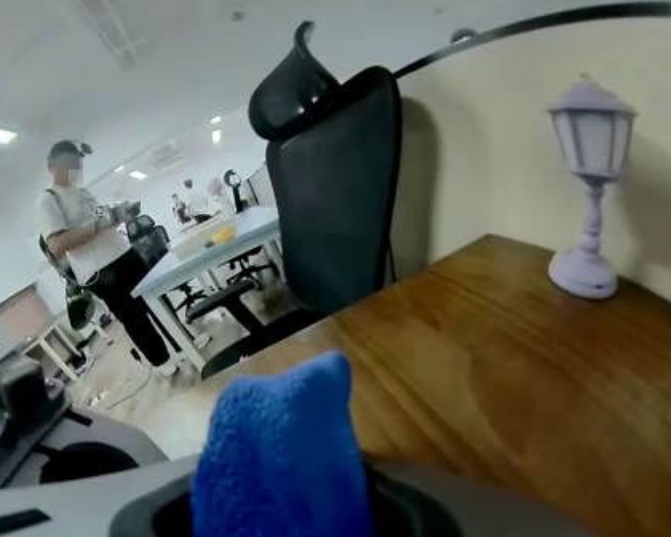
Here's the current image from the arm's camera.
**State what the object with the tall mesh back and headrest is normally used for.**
It is normally used for sitting on, such as at a desk.

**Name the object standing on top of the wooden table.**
A pale purple lantern-shaped lamp

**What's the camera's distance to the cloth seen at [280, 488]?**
48 mm.

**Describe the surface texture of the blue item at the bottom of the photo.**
Soft and fuzzy, like terry cloth

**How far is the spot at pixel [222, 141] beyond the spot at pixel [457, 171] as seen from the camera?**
About 3179 mm further away.

